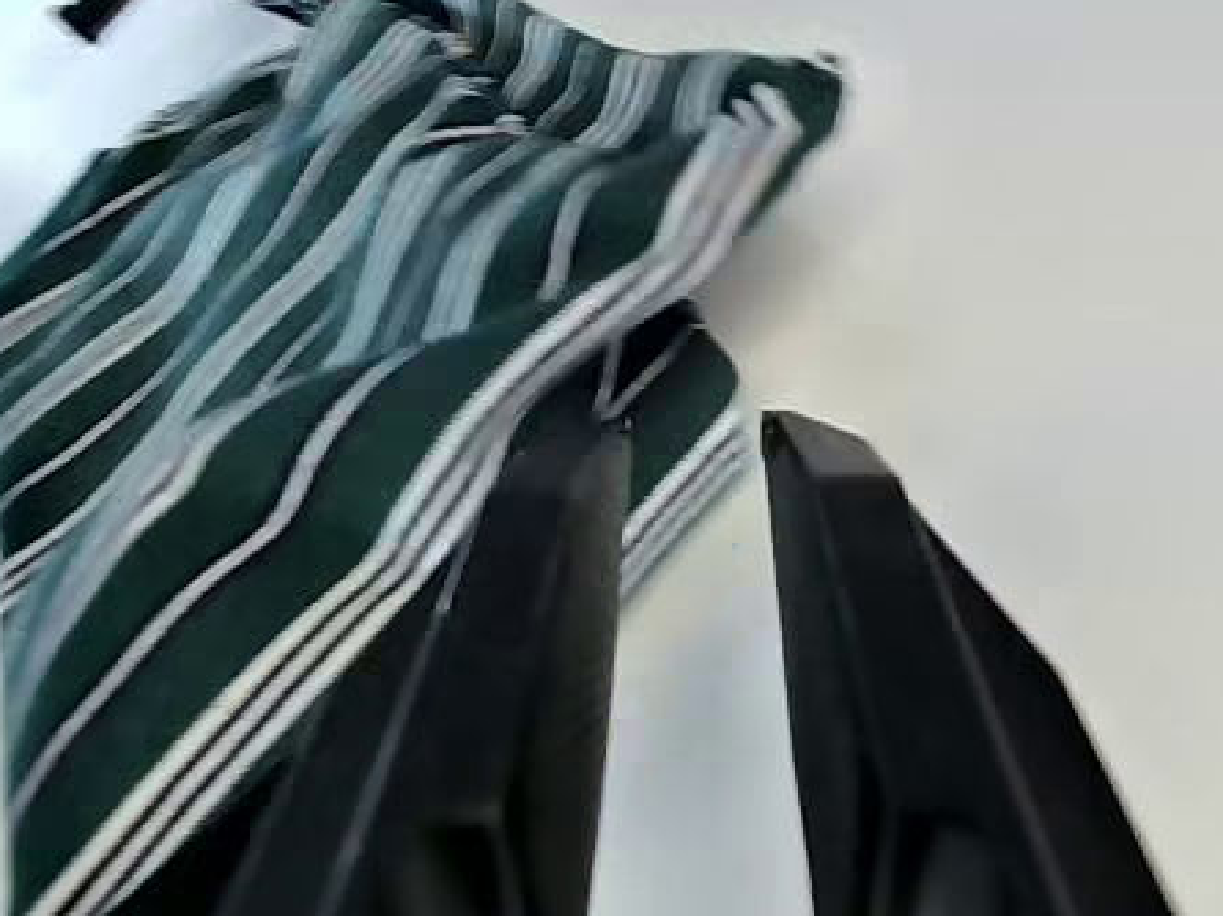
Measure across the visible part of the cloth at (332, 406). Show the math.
Real size ~ 20.0 cm
Opposite edges: (8, 760), (656, 55)
Size in the image = sqrt((656 - 8)**2 + (760 - 55)**2) = 958 px
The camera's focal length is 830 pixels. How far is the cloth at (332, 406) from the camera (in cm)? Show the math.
Depth = focal length * real size / size in the image = 830 * 20.0 / 958 = 17.3 cm
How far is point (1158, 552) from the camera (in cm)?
13.2
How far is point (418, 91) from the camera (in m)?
0.249
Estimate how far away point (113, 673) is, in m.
0.163
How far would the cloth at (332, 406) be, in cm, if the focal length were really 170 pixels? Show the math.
Depth = focal length * real size / size in the image = 170 * 20.0 / 958 = 3.5 cm
